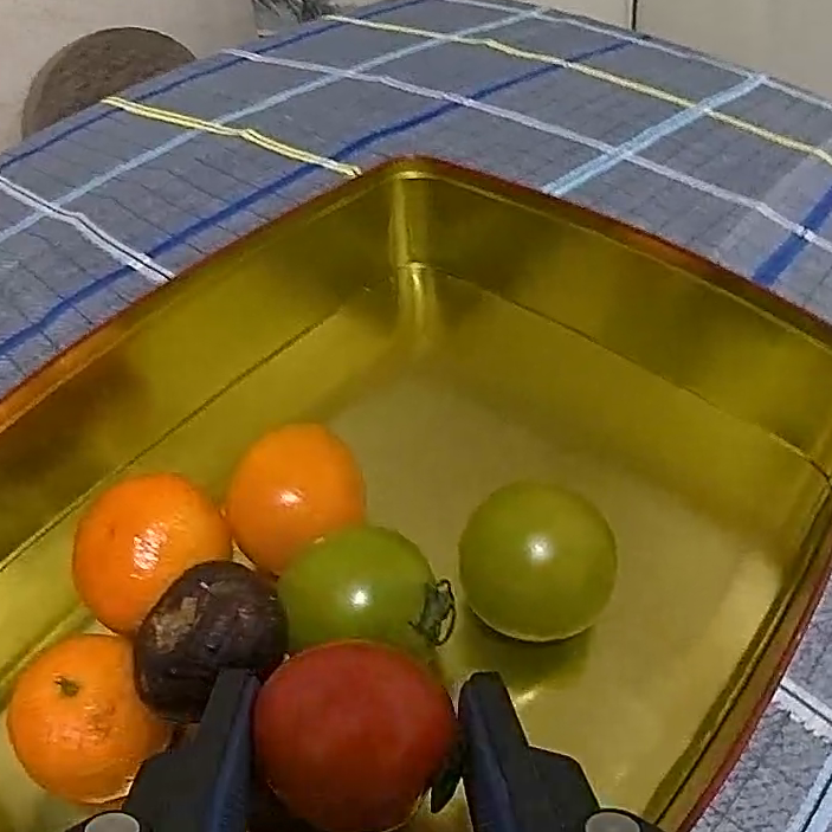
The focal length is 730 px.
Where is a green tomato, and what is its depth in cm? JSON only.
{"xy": [535, 549], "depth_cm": 14.9}
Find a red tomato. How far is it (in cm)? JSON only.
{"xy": [350, 720], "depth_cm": 10.1}
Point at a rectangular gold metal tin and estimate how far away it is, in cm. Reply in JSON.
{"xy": [482, 330], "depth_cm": 23.6}
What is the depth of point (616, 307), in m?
0.211
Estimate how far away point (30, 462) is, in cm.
18.6
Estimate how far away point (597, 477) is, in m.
0.196
